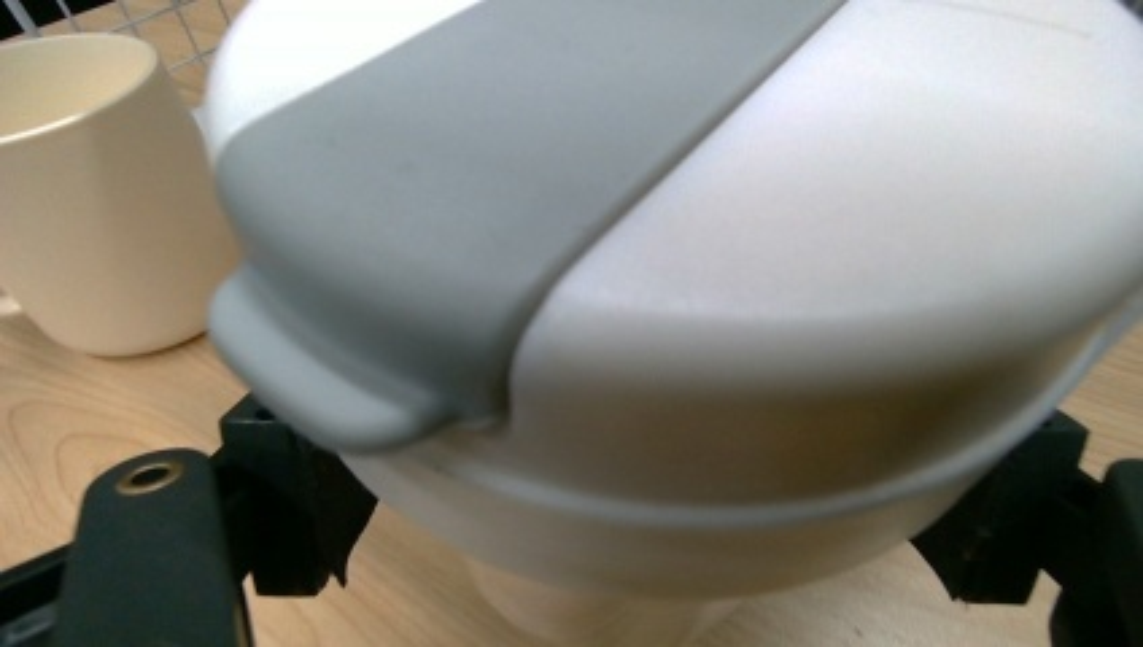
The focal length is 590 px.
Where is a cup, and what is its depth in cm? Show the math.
Position in the image: (117, 241)
Edge pixels: (119, 36), (119, 354)
Apparent span = 354 - 36 = 318 px
True span ~ 11.4 cm
Depth = focal length * true span / apparent span = 590 * 11.4 / 318 = 21.2 cm
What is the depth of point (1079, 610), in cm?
6.9
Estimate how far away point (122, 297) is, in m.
0.207
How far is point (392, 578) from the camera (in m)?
0.167
